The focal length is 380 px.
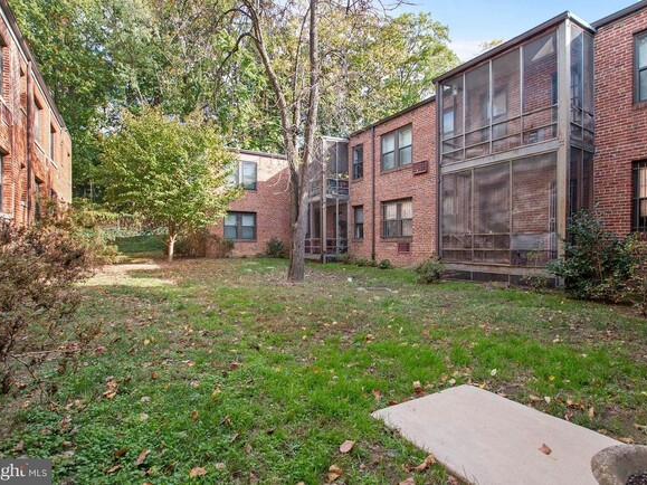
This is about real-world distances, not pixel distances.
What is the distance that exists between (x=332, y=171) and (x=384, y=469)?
57.1 ft

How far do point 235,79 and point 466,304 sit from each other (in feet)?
43.1

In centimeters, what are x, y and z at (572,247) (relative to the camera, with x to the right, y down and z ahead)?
(548, 11, 813)

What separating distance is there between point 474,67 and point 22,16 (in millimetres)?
24168

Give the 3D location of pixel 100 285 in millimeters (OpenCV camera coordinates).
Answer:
(-5531, 1067, 9590)

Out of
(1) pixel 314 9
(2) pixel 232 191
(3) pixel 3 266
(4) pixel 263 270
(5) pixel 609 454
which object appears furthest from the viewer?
(2) pixel 232 191

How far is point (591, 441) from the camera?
250 centimetres

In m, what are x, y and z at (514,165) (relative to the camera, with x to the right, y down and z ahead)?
(5.11, -2.04, 9.94)

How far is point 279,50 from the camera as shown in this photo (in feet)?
39.9

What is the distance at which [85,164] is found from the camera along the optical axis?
24.9 meters

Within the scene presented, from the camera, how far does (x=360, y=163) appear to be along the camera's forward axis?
59.8 feet

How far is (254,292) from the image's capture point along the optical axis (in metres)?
8.71

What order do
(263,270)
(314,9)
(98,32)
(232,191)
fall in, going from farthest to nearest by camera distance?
(98,32), (232,191), (263,270), (314,9)

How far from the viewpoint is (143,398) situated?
3284 mm

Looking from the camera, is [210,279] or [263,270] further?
[263,270]

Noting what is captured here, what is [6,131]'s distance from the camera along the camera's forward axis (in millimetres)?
10556

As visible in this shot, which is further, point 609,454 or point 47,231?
point 47,231

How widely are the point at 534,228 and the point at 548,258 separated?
1060mm

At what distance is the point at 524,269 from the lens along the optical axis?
9.52 m

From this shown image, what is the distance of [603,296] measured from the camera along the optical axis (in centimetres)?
745

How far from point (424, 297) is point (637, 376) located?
4.69m

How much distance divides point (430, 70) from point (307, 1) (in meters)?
18.4

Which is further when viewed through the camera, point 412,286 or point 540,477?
point 412,286
